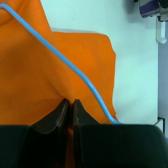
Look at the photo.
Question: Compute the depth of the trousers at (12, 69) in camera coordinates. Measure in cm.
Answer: Looking through the camera, the trousers at (12, 69) is about 15.8 centimeters away.

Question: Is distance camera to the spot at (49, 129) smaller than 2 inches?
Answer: no

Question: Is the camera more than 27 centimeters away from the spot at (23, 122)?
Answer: no

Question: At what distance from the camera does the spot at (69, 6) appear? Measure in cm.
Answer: The range from the camera to the spot at (69, 6) is 29.0 centimeters.

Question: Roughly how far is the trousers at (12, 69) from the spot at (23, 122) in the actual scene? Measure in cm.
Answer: In the real scene, the trousers at (12, 69) and the spot at (23, 122) are separated by 6.4 centimeters, point to point.

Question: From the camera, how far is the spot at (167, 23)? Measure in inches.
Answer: The estimated depth of the spot at (167, 23) from the camera is 22.8 inches.

